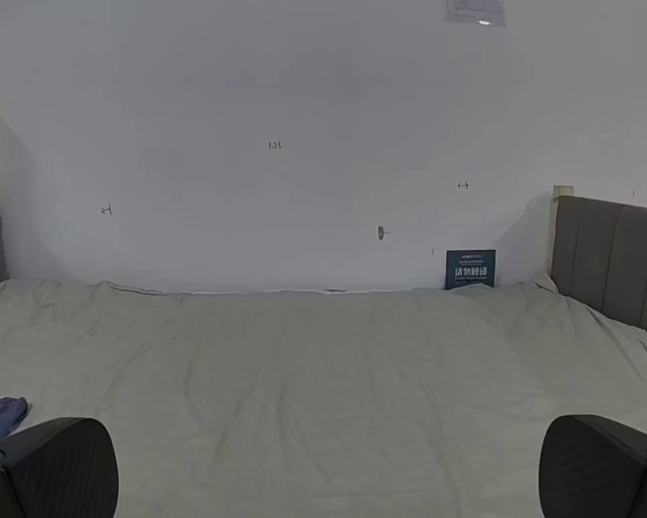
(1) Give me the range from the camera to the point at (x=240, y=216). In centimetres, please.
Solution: 121.4 cm
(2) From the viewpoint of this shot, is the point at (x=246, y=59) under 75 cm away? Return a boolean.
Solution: false
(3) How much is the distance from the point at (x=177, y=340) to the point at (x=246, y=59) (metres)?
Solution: 0.883 m
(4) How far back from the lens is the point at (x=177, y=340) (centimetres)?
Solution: 80.6 cm
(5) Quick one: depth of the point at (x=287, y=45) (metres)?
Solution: 1.084 m
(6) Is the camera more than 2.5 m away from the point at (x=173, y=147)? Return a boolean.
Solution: false
